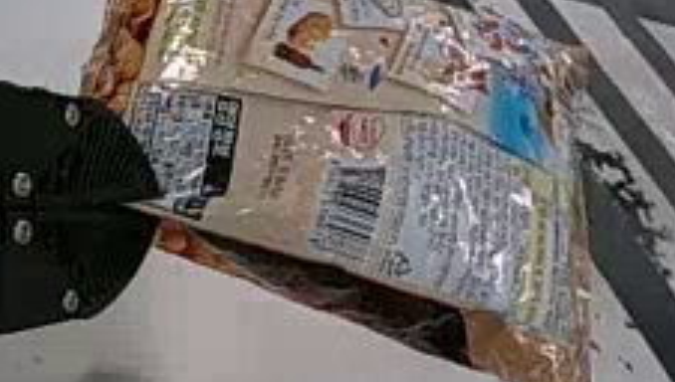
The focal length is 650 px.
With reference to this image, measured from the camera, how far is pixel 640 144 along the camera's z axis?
2722mm

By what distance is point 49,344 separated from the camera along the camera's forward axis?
12.25 inches

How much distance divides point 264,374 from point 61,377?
0.340 feet

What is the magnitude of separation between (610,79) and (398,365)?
2.984 m

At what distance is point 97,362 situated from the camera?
1.037ft

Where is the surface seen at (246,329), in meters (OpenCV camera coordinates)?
(-0.051, 0.079, 0.368)

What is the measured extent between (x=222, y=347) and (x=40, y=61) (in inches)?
8.89

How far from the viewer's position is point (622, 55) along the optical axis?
3.333 meters

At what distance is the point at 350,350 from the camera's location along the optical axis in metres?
0.392

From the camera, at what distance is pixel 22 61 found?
419 millimetres

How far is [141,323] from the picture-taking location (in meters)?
0.340

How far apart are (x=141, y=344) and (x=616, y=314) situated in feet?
5.963

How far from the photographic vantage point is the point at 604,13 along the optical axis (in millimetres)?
3617

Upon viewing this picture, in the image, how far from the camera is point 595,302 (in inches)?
73.12

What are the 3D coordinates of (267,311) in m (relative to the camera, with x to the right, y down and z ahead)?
(-0.041, 0.071, 0.381)

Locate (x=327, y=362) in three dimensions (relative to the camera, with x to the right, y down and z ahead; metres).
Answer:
(-0.006, 0.101, 0.378)
